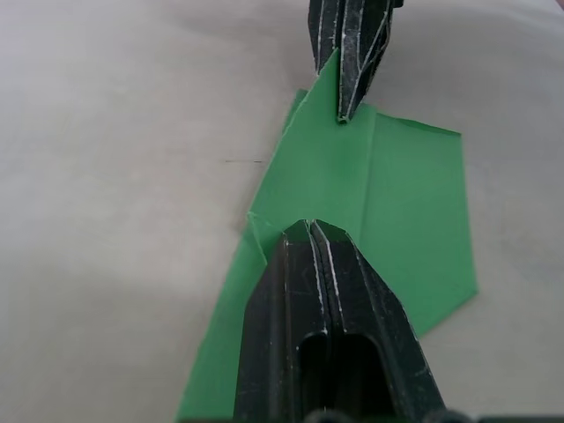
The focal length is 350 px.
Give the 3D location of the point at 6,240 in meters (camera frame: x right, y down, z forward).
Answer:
(-0.081, 0.009, 0.100)

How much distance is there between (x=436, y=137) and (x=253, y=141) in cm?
7.9

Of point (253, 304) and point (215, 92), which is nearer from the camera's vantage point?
point (253, 304)

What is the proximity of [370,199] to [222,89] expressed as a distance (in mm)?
82

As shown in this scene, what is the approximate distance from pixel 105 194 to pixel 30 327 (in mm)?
44

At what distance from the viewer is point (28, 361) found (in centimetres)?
8.2

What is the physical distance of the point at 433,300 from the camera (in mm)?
104

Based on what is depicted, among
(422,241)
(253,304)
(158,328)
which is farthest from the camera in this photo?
(422,241)

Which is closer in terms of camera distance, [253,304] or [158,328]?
[253,304]

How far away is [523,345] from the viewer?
0.10m

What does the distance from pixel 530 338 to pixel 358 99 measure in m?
0.10

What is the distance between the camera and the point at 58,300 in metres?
0.09

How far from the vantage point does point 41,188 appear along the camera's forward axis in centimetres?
11.2

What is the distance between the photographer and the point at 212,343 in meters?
0.09

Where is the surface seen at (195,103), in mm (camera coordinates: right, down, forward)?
(-36, -45, 144)

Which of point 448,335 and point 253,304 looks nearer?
point 253,304

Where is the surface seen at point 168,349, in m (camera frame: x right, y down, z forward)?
(-0.028, 0.035, 0.086)

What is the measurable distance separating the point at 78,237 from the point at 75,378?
40 millimetres

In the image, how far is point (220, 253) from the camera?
0.339 ft

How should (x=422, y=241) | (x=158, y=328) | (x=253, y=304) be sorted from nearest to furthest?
(x=253, y=304) → (x=158, y=328) → (x=422, y=241)

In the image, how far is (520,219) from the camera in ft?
0.42

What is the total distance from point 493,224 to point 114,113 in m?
0.15

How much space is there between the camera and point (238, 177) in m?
0.12
